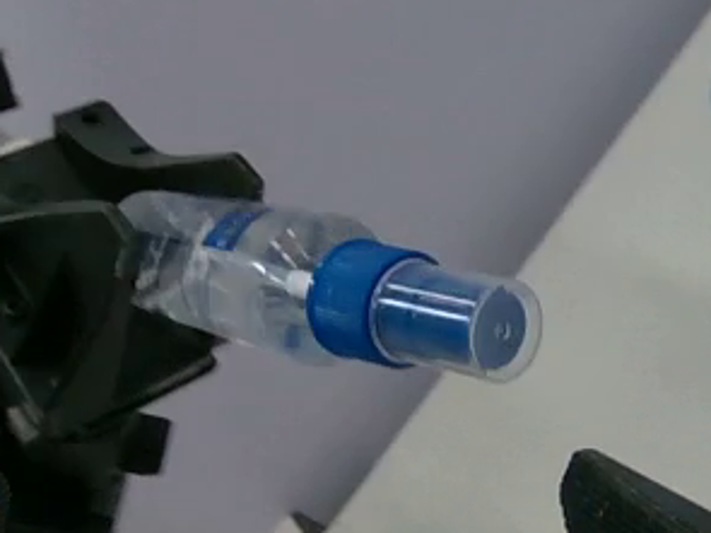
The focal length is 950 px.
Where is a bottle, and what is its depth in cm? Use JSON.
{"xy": [304, 285], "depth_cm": 17.6}
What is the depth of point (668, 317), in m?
0.639
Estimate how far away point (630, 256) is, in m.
0.706
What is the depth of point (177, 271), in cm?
20.7
